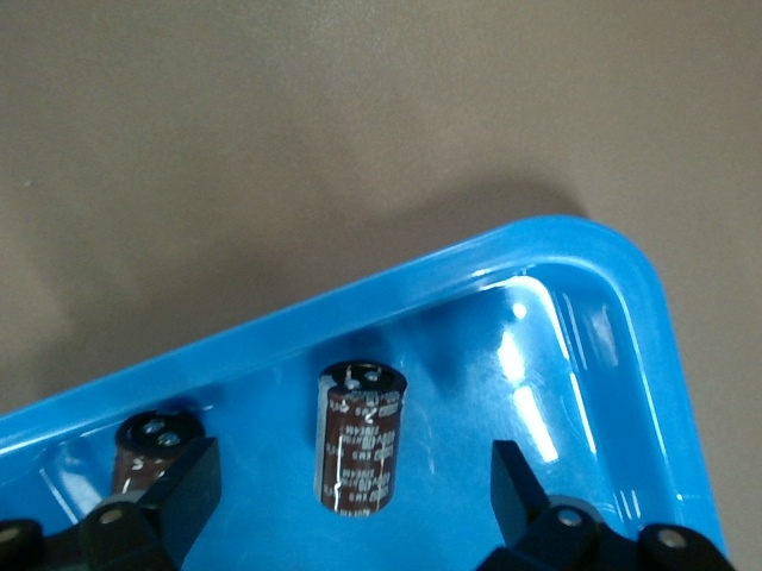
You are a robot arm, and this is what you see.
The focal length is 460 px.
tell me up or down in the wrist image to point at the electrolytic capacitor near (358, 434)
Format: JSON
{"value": "up"}
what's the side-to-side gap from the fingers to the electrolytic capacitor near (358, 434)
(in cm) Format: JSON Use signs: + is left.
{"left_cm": -0.2}
